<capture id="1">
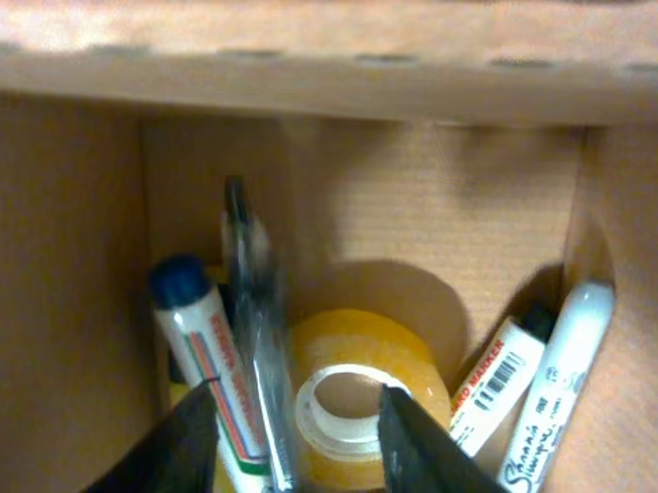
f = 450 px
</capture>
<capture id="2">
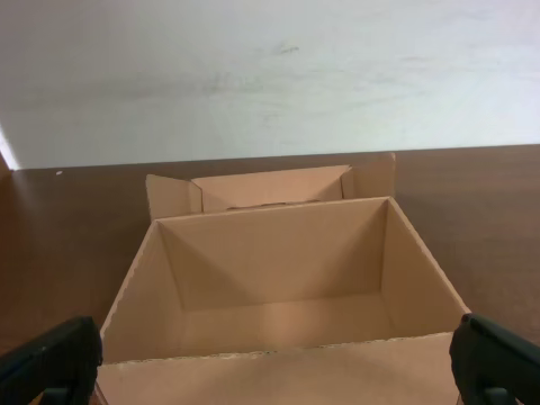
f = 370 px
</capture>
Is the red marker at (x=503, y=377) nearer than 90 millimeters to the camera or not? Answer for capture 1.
Nope.
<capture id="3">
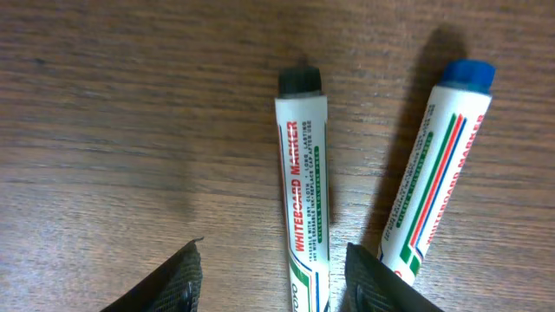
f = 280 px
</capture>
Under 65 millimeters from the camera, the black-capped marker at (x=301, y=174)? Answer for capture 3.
Nope.
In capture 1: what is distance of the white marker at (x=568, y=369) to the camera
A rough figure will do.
I'd say 125 millimeters.
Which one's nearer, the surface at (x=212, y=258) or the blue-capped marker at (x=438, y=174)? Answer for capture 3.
The blue-capped marker at (x=438, y=174), by the look of it.
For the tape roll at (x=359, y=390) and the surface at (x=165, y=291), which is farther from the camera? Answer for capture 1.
The tape roll at (x=359, y=390) is farther.
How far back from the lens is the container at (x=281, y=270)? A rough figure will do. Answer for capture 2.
319 millimeters or so.
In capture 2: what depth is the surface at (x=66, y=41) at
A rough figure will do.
The depth is 574 millimeters.
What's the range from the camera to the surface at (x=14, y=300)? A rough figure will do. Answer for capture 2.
The camera is 378 millimeters from the surface at (x=14, y=300).
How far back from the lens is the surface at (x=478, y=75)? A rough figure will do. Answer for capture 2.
Depth: 538 millimeters.
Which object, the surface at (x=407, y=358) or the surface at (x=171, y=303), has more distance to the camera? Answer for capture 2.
The surface at (x=171, y=303), it's more distant.
